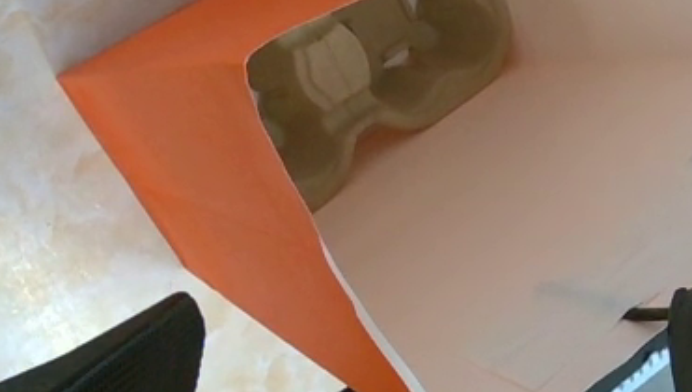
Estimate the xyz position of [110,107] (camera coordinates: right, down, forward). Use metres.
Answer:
(-0.089, -0.034, 0.321)

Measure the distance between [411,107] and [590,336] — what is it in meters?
0.235

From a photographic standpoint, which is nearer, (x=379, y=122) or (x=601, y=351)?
(x=601, y=351)

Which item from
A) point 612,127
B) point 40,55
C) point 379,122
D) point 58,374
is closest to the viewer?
point 58,374

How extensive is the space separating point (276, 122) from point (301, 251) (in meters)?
0.208

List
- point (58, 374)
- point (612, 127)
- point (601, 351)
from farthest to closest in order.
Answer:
point (612, 127) → point (601, 351) → point (58, 374)

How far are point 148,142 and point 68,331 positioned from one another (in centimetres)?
14.7

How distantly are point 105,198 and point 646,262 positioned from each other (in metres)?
0.267

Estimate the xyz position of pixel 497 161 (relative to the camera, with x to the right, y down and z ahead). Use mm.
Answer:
(67, -15, 351)

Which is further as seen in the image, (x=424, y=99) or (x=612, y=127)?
(x=424, y=99)

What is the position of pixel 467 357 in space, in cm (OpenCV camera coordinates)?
(3.6, 4.7, 23.1)

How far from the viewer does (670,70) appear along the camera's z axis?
337 mm

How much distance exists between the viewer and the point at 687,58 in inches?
13.22

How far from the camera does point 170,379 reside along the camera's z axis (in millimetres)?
134

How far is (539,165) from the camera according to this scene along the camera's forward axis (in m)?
0.323

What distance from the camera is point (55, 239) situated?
395mm

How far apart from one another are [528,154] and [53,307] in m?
0.235

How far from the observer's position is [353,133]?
42.1 centimetres

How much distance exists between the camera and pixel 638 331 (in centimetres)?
20.6

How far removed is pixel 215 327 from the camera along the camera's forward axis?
435 millimetres

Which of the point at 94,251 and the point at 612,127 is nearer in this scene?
the point at 612,127

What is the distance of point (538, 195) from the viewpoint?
0.991ft

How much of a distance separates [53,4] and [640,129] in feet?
0.872
